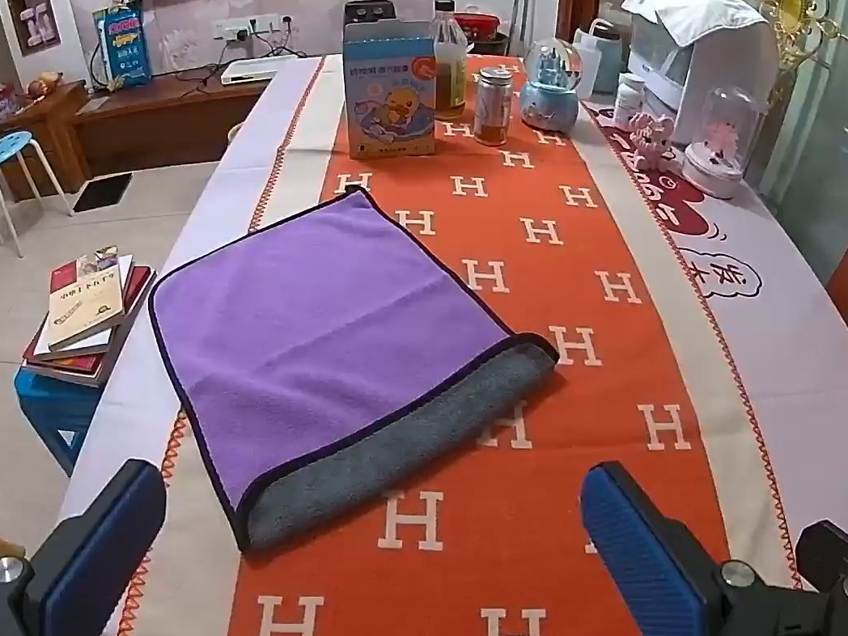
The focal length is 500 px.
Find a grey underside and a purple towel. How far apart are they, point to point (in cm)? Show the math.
Grey underside: pixel (323, 489), depth ≈ 33.7 cm
Purple towel: pixel (328, 358), depth ≈ 43.5 cm
Offset across the image ≈ 8.7 cm
Depth offset = 43.5 − 33.7 = 9.8 cm
Distance = √(offset across the image² + depth offset²) = √(8.7² + 9.8²) = 13.1 cm
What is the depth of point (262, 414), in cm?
39.3
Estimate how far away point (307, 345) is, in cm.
44.5
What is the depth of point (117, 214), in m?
1.998
